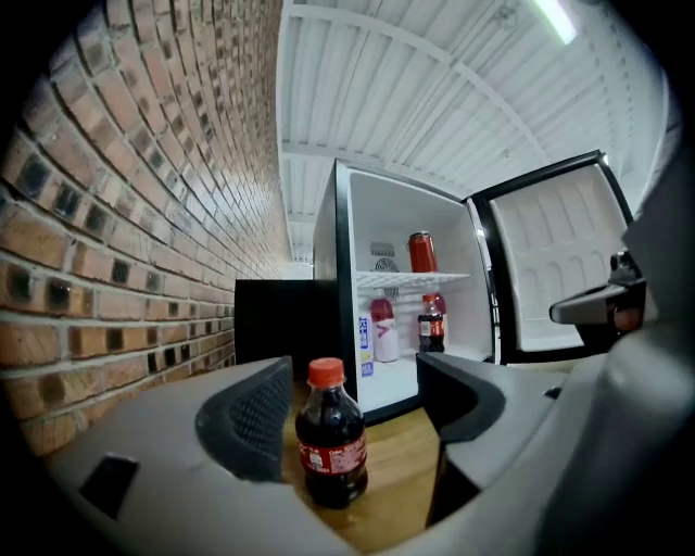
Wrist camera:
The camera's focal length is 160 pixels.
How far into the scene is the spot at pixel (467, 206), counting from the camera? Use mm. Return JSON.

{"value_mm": 400}

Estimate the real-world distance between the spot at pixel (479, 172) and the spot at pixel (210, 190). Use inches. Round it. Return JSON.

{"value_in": 125}

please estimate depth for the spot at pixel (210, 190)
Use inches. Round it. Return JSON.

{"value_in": 17}

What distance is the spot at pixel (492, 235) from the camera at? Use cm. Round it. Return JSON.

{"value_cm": 33}

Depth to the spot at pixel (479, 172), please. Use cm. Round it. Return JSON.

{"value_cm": 189}

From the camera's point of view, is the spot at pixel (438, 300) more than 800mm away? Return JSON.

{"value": false}

